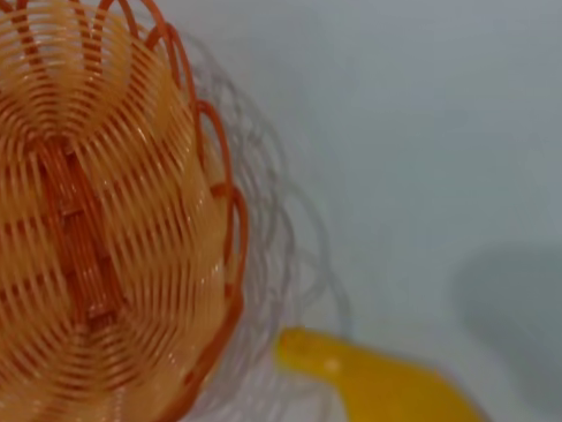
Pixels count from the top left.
Which one is farther, camera-wise: point x=19, y=14 or point x=179, y=313? Tell me briefly.
I'd go with point x=19, y=14.
So how far away from us is point x=442, y=151 in this picture in centimetres? Tell me briefly.
Somewhere near 24.0 cm.
What's the camera's distance to point x=548, y=221 in centimetres? Tell me briefly.
The camera is 22.2 cm from point x=548, y=221.
Give the depth of point x=27, y=400 relative to the camera. Use centimetres. Tell me briefly.
Close to 22.0 cm.
Camera-to-point x=532, y=60 range in centimetres? Tell me briefly.
About 24.9 cm from the camera.
